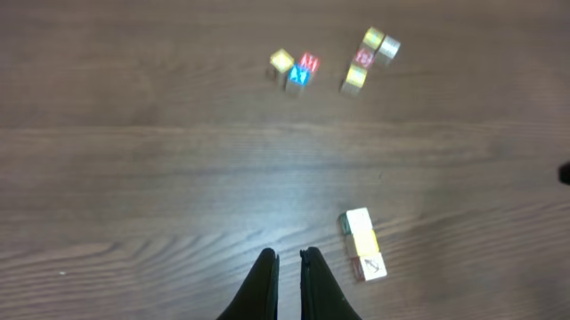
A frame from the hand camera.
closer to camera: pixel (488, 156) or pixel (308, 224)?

Pixel (308, 224)

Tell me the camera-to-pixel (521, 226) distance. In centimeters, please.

About 46.6 centimeters

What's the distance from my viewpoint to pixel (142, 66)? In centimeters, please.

About 45.1 centimeters

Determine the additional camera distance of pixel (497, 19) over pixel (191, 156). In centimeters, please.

About 25.3 centimeters

